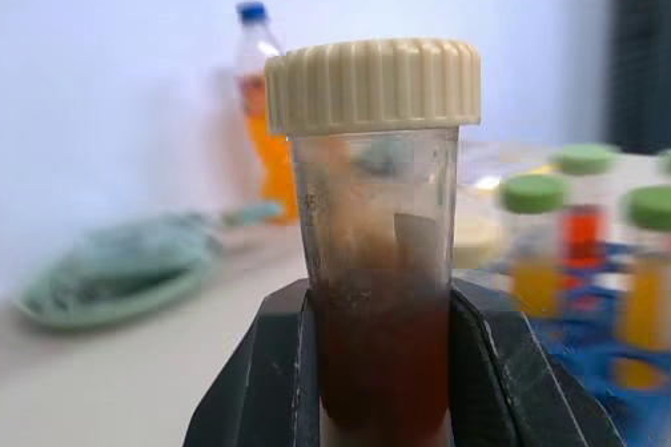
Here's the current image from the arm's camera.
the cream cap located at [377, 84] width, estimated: 1.2 centimeters
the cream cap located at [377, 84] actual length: 3.1 centimeters
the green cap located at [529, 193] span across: 3.3 centimeters
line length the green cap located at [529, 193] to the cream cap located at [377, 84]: 22.3 centimeters
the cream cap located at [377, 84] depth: 6.8 centimeters
